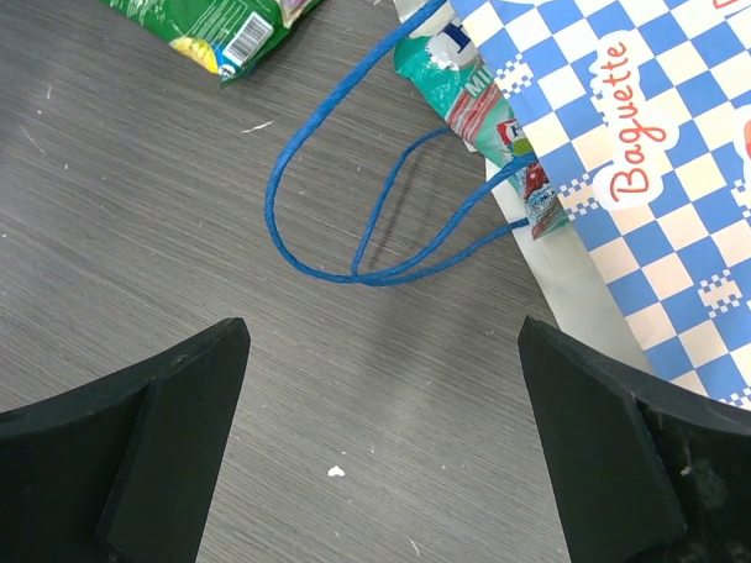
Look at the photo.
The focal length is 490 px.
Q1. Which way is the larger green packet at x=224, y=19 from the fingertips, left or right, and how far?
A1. left by 10.7 centimeters

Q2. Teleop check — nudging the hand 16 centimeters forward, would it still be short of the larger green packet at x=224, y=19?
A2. yes

